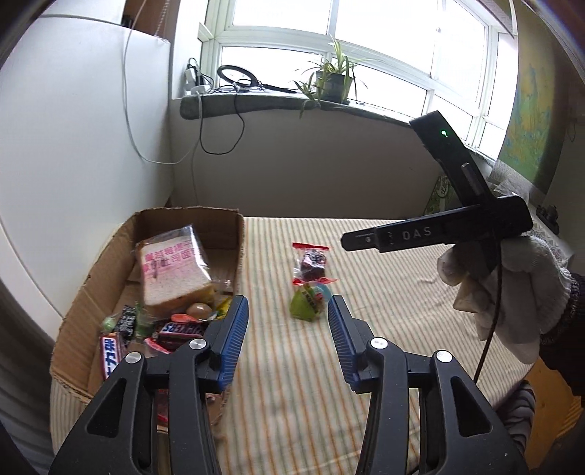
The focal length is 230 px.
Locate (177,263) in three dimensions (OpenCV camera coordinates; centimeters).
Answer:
(-12.4, 2.4, 23.2)

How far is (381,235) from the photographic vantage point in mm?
154

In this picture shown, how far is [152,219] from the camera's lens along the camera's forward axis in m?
0.28

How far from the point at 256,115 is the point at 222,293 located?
0.57 meters

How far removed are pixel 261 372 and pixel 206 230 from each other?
20.2cm

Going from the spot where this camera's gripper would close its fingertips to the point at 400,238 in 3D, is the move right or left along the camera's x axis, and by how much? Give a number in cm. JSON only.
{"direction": "right", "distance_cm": 8.0}

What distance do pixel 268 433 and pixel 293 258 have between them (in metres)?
0.23

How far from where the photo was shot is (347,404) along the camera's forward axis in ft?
0.56

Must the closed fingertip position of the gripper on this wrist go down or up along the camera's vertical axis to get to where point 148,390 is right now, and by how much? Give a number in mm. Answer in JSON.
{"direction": "down", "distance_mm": 19}

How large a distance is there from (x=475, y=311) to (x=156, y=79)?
0.76 metres

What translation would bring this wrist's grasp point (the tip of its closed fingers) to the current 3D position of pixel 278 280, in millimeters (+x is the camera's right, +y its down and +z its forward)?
(-12, 14, 159)

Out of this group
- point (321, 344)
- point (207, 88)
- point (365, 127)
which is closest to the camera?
point (321, 344)

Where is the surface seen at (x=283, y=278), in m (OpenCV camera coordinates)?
(-0.006, 0.047, 0.292)

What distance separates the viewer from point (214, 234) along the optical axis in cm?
30.5

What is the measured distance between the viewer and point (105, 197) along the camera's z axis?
0.983 ft

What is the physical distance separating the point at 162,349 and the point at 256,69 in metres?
1.48

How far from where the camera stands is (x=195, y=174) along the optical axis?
0.68m

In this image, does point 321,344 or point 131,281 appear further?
point 131,281

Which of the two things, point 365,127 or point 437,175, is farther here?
point 437,175

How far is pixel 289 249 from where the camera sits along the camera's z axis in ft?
1.11

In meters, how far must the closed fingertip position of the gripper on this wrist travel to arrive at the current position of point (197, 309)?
0.12

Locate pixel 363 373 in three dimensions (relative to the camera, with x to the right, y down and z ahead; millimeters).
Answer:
(27, 47, 67)

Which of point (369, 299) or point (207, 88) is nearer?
point (369, 299)

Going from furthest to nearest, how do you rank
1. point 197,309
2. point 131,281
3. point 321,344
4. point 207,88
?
1. point 207,88
2. point 131,281
3. point 321,344
4. point 197,309

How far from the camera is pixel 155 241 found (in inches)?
9.83

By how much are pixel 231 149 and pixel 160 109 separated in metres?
0.27

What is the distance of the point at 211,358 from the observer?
74mm
